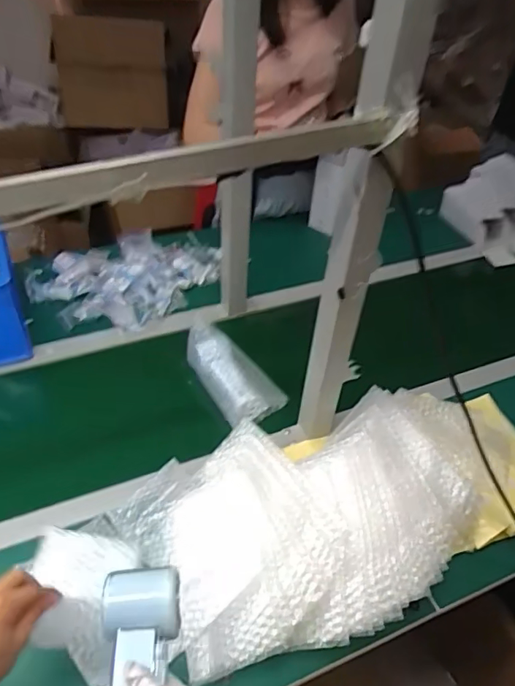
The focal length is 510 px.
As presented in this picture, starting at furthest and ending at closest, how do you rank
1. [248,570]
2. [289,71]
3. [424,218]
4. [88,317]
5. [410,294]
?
[410,294] → [424,218] → [289,71] → [88,317] → [248,570]

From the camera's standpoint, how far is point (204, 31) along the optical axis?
1.022 metres

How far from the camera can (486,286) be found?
1.514 metres

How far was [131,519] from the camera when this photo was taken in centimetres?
65.4

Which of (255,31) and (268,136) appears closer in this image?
(268,136)

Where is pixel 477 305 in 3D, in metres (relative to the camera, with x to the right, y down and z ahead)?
(0.664, -0.102, 1.581)

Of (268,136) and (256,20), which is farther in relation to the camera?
(256,20)

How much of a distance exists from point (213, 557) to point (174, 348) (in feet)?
1.392

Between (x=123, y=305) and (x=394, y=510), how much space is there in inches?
25.11

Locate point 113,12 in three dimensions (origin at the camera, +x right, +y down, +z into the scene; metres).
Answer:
(-0.533, -1.194, 2.080)

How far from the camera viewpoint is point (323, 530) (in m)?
0.586

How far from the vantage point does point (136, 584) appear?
0.396 meters

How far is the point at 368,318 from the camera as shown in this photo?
5.412ft

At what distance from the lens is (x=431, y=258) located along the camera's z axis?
4.021 ft

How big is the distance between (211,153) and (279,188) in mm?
849

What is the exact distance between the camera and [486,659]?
101.9 centimetres

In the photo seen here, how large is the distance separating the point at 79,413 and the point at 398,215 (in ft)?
3.179

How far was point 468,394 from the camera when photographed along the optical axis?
35.53 inches

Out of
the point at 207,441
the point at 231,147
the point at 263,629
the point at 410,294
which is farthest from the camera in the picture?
the point at 410,294

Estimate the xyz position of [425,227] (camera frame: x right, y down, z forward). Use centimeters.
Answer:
(43.6, -28.6, 138.7)

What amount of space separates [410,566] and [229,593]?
0.705 feet

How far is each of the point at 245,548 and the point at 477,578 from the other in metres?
0.314

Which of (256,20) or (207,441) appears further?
(256,20)
